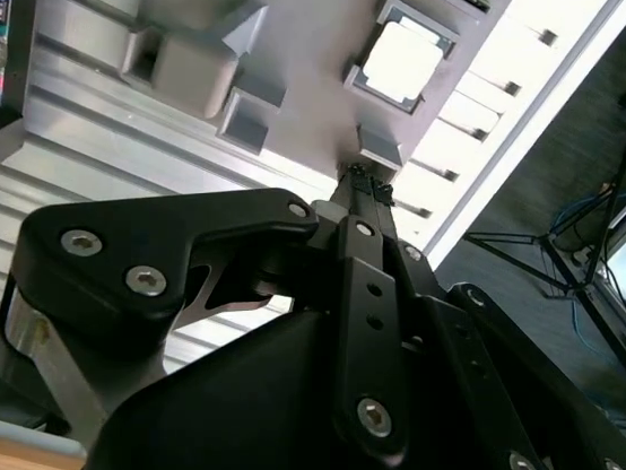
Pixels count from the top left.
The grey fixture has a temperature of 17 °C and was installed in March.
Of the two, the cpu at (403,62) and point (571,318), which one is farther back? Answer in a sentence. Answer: When the cpu at (403,62) and point (571,318) are compared by camera distance, the farther is point (571,318).
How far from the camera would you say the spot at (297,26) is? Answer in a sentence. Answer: In this image, the depth of the spot at (297,26) is roughly 30 cm.
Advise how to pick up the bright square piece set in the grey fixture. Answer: Grip it gently by its edges.
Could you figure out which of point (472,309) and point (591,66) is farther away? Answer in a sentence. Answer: Of the pair point (472,309) and point (591,66), the one farther out is point (591,66).
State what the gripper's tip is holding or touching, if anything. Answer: The tip is at the edge of the grey fixture, but it isn't clear whether it is holding or touching anything.
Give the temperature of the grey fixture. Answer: 17 °C
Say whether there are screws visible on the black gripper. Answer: Yes, several screws are visible on the gripper.
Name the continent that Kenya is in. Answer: Kenya is in Africa.
